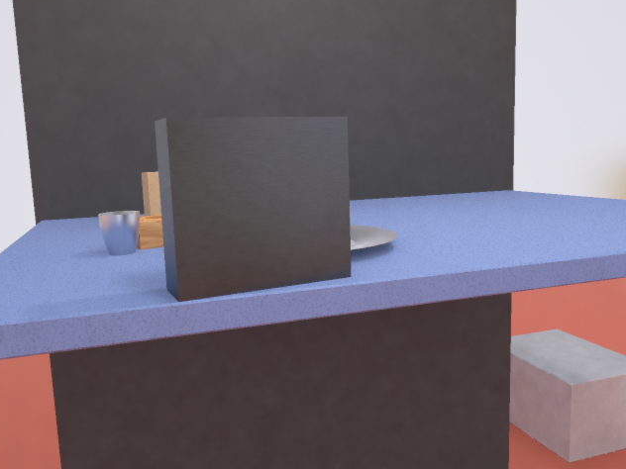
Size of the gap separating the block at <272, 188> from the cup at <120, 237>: 21 cm
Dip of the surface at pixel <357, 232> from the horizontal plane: 12 degrees
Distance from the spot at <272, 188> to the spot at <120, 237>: 29 cm
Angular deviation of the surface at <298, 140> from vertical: 0 degrees
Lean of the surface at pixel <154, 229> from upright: 0 degrees
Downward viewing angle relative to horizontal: 8 degrees
